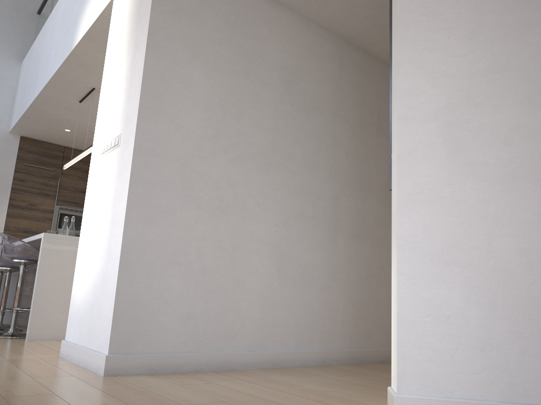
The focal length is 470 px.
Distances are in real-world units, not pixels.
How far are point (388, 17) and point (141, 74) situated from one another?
1.91 meters

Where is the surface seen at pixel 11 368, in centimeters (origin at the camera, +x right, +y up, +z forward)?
(-129, -83, 233)

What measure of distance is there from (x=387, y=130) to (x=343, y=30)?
901mm

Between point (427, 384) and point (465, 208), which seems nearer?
point (427, 384)

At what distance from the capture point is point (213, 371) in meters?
2.62

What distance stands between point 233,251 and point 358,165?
53.9 inches

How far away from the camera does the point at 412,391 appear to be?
169cm

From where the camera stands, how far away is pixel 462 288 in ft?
5.71

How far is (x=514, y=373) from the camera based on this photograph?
1.66 m

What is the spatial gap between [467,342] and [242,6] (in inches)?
98.3

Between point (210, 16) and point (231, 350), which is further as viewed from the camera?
point (210, 16)

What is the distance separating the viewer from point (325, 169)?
11.3ft

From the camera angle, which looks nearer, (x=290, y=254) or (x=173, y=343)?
(x=173, y=343)

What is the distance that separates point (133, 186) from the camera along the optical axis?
250cm

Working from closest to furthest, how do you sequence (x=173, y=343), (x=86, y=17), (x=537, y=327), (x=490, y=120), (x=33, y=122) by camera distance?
(x=537, y=327)
(x=490, y=120)
(x=173, y=343)
(x=86, y=17)
(x=33, y=122)

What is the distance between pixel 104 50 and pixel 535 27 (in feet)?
11.3

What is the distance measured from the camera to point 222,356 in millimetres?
2679

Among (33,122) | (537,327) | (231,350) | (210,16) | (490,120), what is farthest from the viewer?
(33,122)

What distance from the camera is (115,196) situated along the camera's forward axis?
2616mm

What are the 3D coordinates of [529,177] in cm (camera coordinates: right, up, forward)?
(100, 10, 180)

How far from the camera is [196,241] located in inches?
106

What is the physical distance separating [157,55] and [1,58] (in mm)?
5135

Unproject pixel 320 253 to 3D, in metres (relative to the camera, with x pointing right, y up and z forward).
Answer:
(0.35, -0.36, 3.29)
